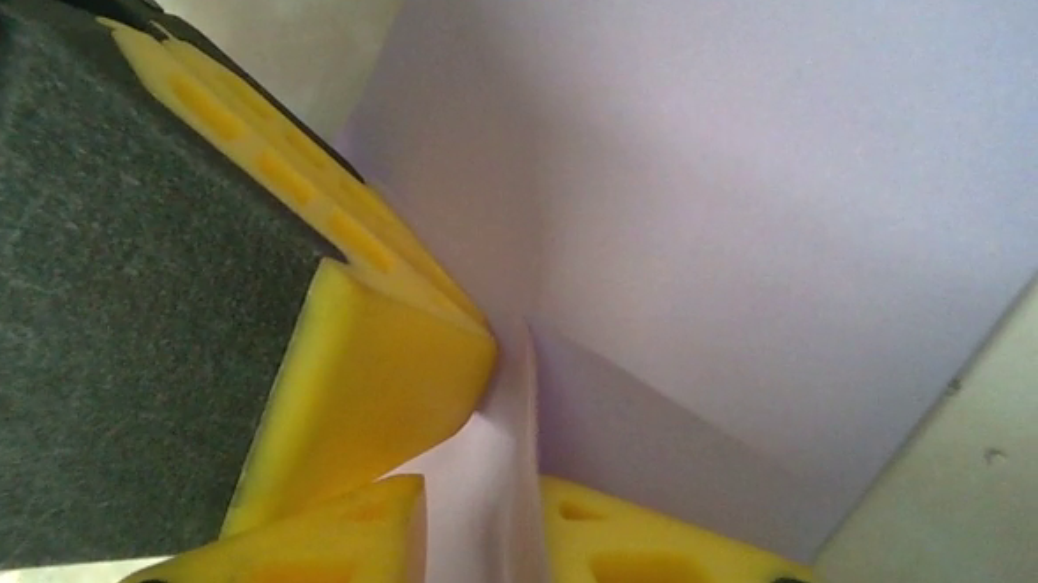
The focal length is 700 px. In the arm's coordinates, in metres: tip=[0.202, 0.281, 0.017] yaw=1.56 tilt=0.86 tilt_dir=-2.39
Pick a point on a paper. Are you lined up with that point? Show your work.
Paper: at (698, 108)
Where the gripper would land if it went straight down: (515, 499)
Gap right in the image ≈ 0.029 m
Gap up in the image ≈ 0.052 m
Image right, in the arm's axes = (cos(yaw), sin(yaw)) = (cos(1.56), sin(1.56)) = (0.011, 1.000)
Image up, in the arm's axes = (-sin(yaw), cos(yaw)) = (-1.000, 0.011)
Move = gap right × image right + gap up × image up = 0.029 × (0.011, 1.000) + 0.052 × (-1.000, 0.011) = (-0.052, 0.030) m
New position = tip + move = (0.202, 0.281) + (-0.052, 0.030) = (0.150, 0.311) m
Length of the move = √((-0.052)² + 0.030²) = 0.060 m
Lined up (within 0.02 m)? 0.060 ≥ 0.02, so no
